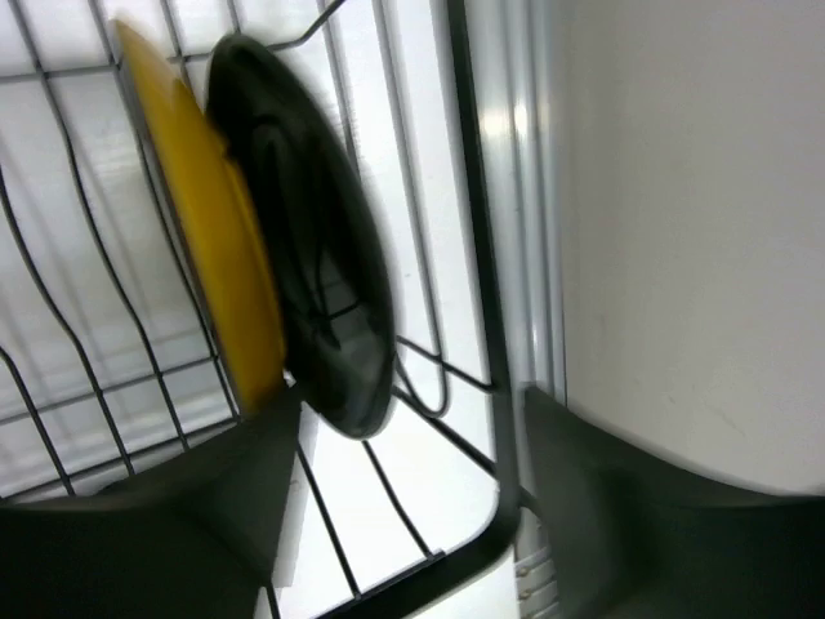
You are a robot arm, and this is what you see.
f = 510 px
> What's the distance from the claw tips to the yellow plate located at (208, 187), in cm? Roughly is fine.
approx 8 centimeters
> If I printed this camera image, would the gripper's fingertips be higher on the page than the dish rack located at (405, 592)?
Yes.
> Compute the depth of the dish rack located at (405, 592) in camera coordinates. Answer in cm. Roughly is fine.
Close to 17 centimeters.
